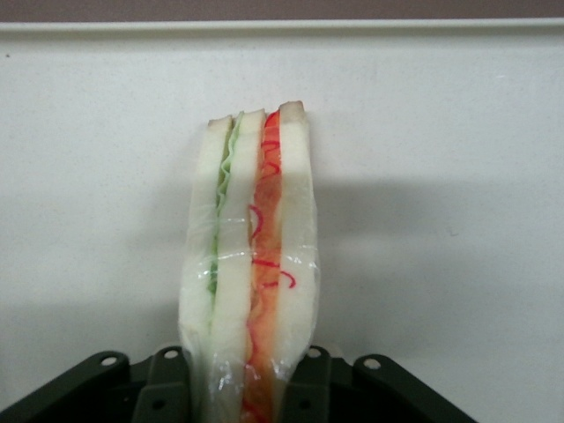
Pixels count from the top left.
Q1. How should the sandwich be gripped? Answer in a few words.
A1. Gently, without squashing it.

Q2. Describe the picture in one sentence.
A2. A plastic-wrapped sandwich with green and orange-red fillings sits between black gripper jaws over a plain white surface.

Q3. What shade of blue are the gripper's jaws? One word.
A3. Black

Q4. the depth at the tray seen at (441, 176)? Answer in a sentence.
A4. It's about 18.8 centimeters away.

